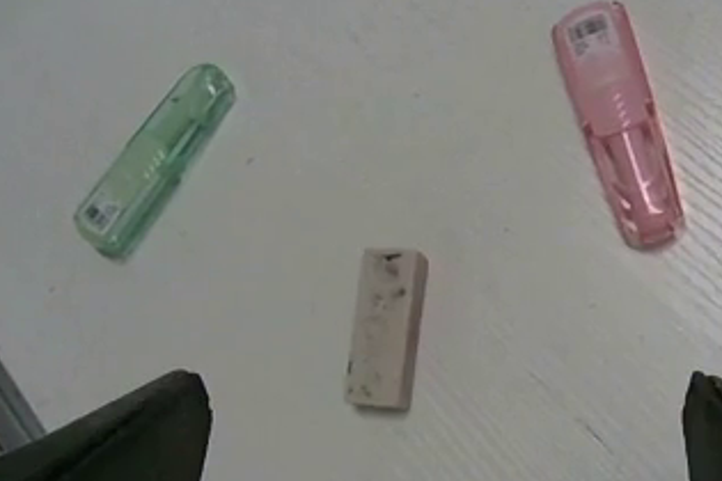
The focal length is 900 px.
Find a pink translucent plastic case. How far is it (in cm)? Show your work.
Location: (603, 69)
Opposite edges: (584, 8), (656, 247)
Apparent size = sqrt((656 - 584)**2 + (247 - 8)**2) = 250 px
Physical size ~ 8.6 cm
Depth = focal length * physical size / apparent size = 900 * 8.6 / 250 = 31.0 cm
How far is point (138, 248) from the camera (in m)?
0.36
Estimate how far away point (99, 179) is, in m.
0.36
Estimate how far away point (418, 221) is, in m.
0.32
